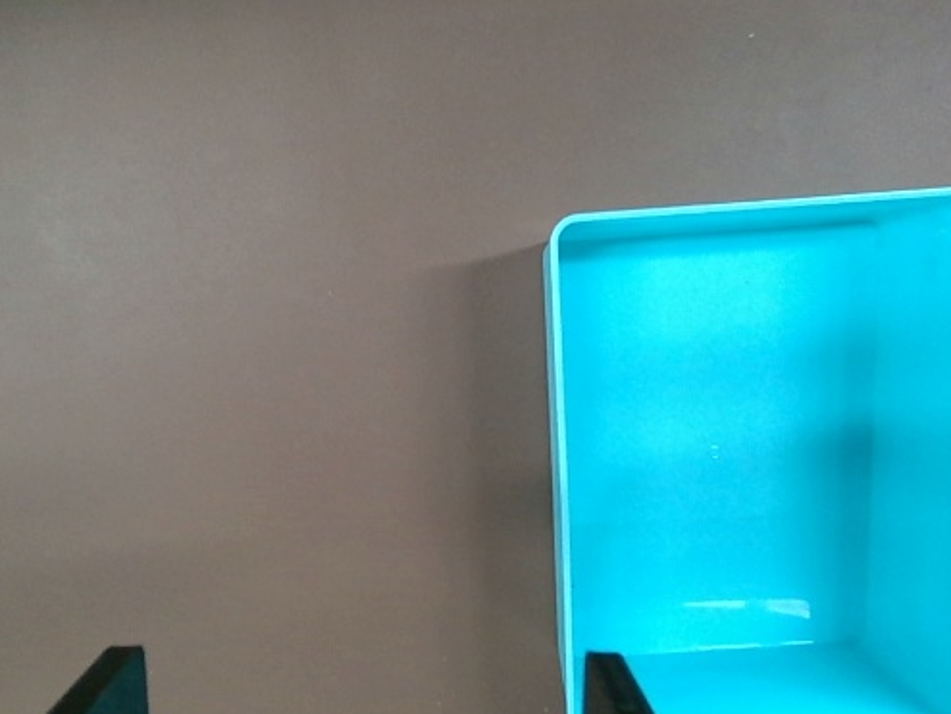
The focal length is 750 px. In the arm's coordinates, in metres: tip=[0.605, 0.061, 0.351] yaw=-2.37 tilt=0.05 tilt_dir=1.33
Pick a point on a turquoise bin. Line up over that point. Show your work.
Turquoise bin: at (776, 370)
Where the gripper would land: (422, 411)
Gap right in the image ≈ 0.239 m
Gap up in the image ≈ 0.026 m
Image right, in the arm's axes = (cos(yaw), sin(yaw)) = (cos(-2.37), sin(-2.37)) = (-0.717, -0.697)
Image up, in the arm's axes = (-sin(yaw), cos(yaw)) = (0.697, -0.717)
Move = gap right · image right + gap up · image up = 0.239 · (-0.717, -0.697) + 0.026 · (0.697, -0.717) = (-0.153, -0.185) m
New position = tip + move = (0.605, 0.061) + (-0.153, -0.185) = (0.452, -0.124) m
Length of the move = √((-0.153)² + (-0.185)²) = 0.240 m
Already lined up (within 0.02 m)? 0.240 ≥ 0.02, so no
